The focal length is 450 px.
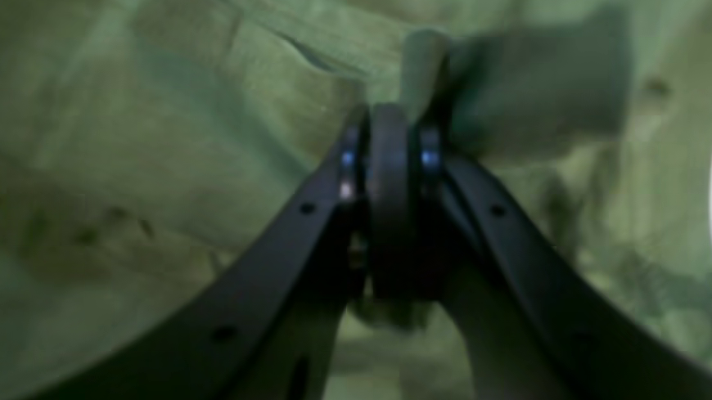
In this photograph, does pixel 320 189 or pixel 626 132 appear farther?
pixel 626 132

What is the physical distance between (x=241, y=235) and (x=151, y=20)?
75 mm

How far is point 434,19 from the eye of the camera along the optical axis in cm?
12.8

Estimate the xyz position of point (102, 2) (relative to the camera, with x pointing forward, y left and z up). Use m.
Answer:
(0.142, 0.077, 0.061)

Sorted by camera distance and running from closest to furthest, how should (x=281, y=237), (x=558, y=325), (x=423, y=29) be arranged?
(x=558, y=325) < (x=281, y=237) < (x=423, y=29)

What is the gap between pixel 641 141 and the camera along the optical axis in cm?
13.4

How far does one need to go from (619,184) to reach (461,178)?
0.084m

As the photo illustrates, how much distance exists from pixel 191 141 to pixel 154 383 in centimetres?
11.2

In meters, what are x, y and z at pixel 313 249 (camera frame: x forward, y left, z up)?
(0.075, 0.007, -0.008)

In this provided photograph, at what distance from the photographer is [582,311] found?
6.0cm

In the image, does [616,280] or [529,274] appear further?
[616,280]

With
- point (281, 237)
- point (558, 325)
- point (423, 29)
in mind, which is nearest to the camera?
point (558, 325)

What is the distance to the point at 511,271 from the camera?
0.067 m

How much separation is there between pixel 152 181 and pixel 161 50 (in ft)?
0.144

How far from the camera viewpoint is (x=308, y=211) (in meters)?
0.086

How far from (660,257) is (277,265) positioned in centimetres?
13.6

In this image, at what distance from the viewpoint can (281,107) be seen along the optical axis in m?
0.145

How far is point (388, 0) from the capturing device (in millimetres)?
128

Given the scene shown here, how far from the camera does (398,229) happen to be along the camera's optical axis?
8.8 cm

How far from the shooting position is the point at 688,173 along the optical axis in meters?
0.135

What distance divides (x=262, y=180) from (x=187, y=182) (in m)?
0.026

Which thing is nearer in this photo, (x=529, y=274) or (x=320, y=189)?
(x=529, y=274)

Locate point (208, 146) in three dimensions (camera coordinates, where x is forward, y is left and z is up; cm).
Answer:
(15.3, 4.8, 1.8)
